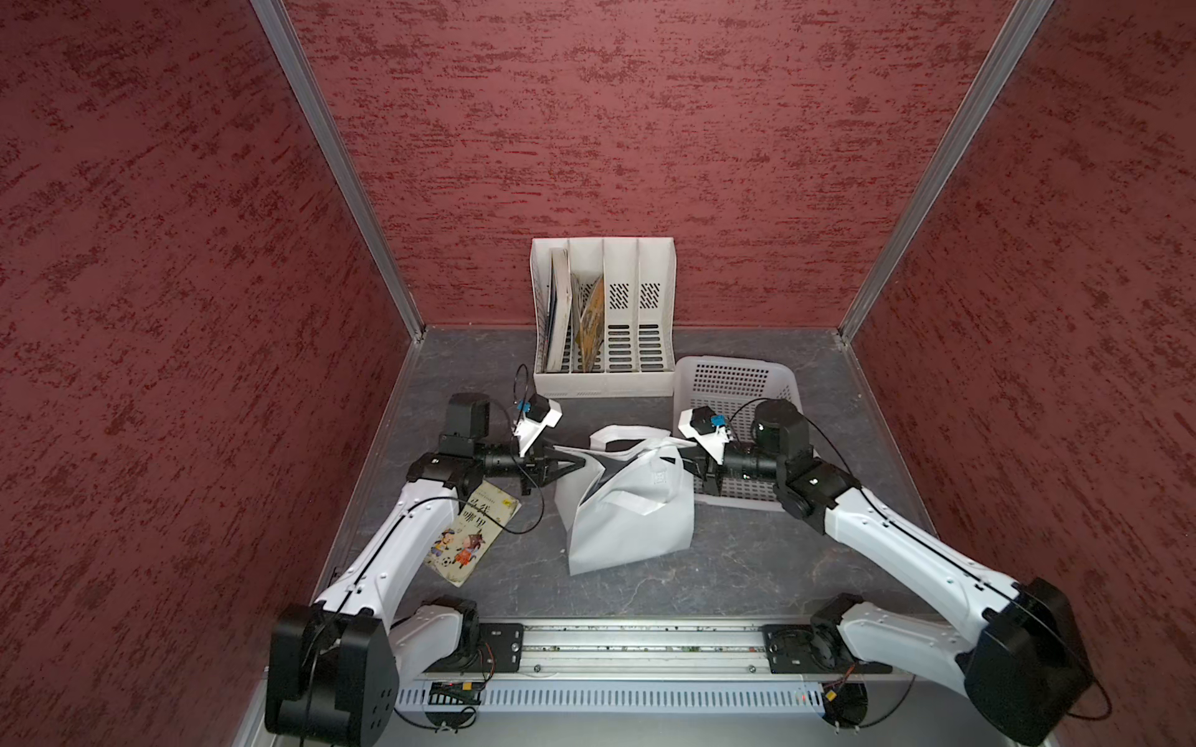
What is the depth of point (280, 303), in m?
0.761
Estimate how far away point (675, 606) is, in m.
0.801
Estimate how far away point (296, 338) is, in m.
0.802
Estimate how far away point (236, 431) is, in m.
0.671
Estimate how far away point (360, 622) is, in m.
0.406
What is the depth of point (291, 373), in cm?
78.8
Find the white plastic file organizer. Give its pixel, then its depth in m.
(603, 308), 1.038 m
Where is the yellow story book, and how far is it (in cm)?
(588, 299), 97.0 cm
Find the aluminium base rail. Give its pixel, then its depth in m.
(594, 652), 0.766 m
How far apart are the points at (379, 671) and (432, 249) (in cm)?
90.1
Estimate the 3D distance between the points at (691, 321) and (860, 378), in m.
0.469
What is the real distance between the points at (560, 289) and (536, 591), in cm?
59.9
